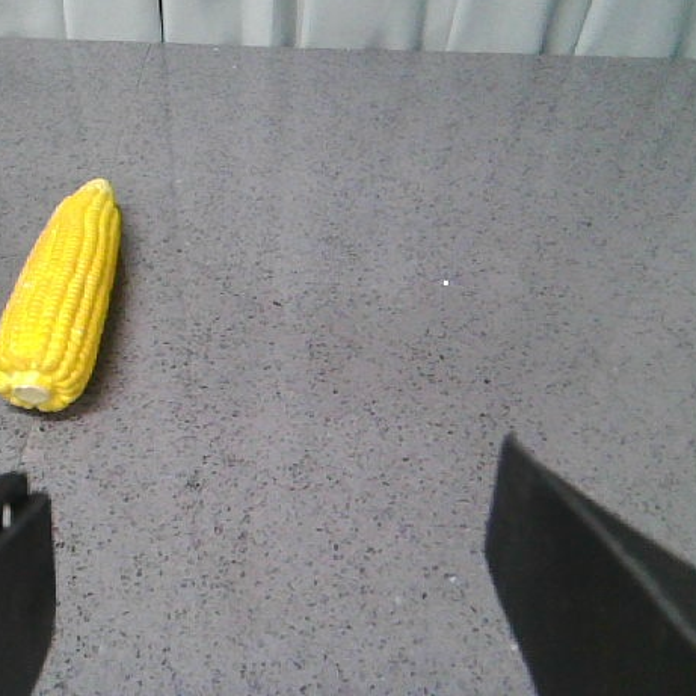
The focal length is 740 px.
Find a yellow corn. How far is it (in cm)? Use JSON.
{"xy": [43, 349], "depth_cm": 35.5}
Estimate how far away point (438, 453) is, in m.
0.369
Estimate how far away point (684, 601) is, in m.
0.074
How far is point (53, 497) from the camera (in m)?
0.347
